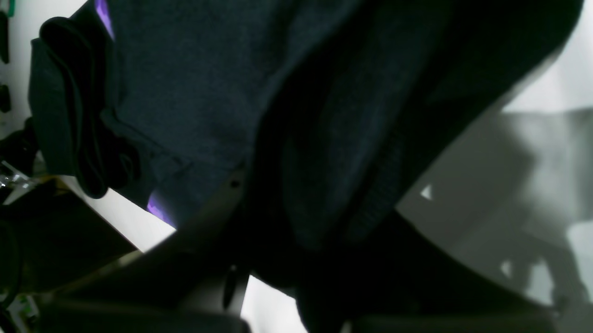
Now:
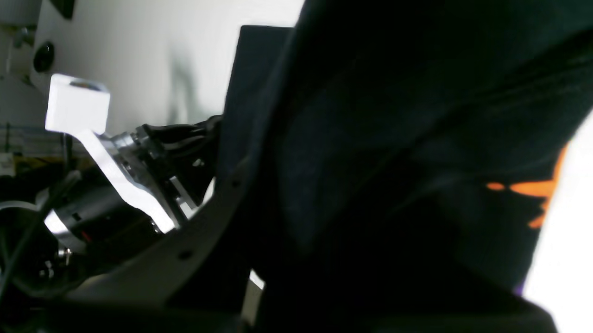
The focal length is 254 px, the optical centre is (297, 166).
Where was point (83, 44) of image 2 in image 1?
[6, 80]
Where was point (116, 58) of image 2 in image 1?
[19, 86]
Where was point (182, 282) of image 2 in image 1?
on the gripper
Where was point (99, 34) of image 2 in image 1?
[8, 68]
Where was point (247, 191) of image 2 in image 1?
on the gripper
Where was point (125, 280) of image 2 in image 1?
on the gripper
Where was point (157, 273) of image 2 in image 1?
on the gripper
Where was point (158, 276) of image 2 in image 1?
on the gripper
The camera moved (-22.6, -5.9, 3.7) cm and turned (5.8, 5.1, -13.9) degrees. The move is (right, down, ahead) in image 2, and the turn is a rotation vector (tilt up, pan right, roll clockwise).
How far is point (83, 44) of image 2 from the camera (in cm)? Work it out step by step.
Match in image 1: (6, 80)
Lens distortion: too large to triangulate
Depth ~ 47.9 cm
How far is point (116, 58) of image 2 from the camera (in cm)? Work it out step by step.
Match in image 1: (19, 86)
Lens distortion: too large to triangulate
Depth ~ 40.3 cm
